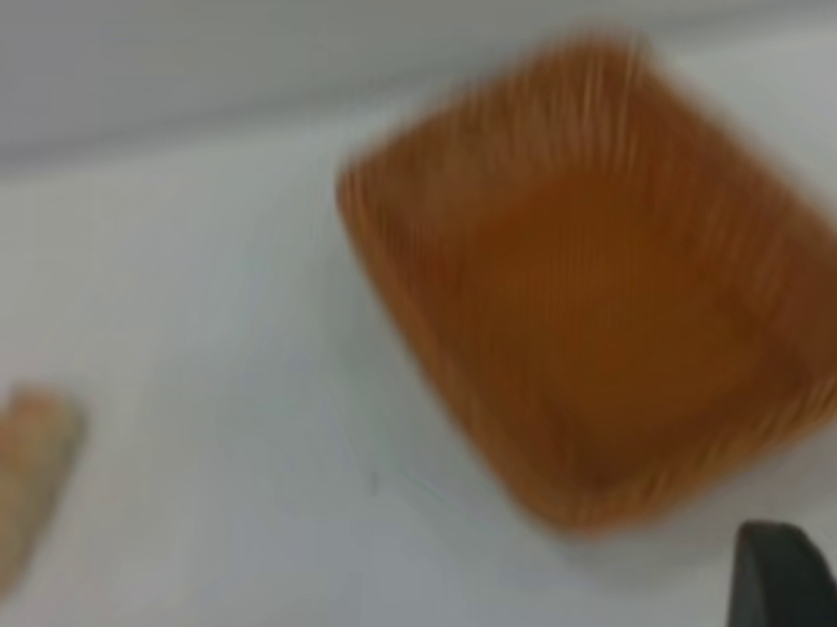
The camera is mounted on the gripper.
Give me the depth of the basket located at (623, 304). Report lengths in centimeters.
54.6
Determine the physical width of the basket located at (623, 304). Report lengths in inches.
8.0
